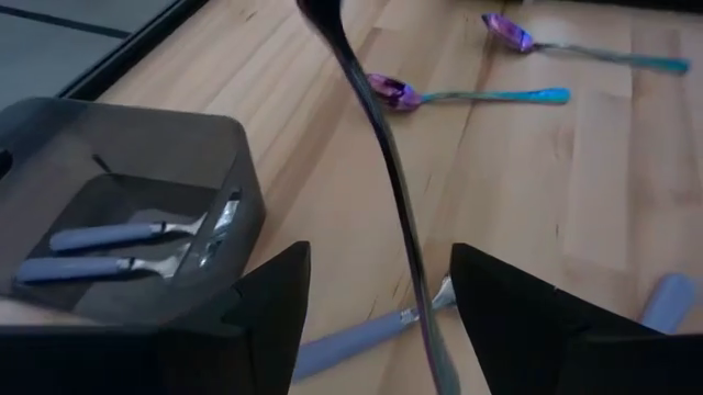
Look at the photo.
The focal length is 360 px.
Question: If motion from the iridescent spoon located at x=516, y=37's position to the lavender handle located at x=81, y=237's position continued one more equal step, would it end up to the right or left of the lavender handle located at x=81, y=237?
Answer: Left

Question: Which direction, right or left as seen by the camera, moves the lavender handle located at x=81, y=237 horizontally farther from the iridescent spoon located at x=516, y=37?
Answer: Left

